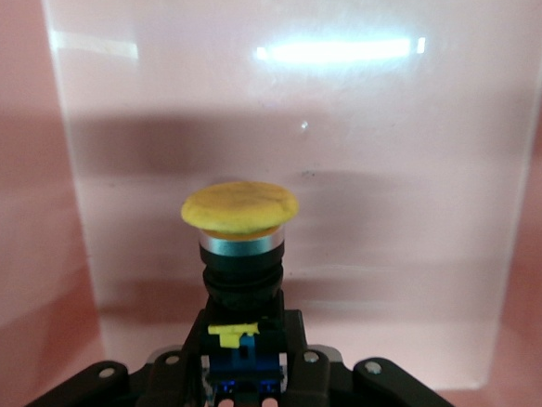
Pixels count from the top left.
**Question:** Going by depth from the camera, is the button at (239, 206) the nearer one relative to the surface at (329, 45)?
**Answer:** Yes.

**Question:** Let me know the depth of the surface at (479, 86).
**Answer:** 15.5 cm.

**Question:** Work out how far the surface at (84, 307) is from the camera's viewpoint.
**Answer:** 18.5 cm.

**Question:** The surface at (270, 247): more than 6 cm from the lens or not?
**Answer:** Yes.

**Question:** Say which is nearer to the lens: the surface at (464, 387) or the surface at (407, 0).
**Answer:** The surface at (407, 0).

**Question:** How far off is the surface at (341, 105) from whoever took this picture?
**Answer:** 15.9 cm.

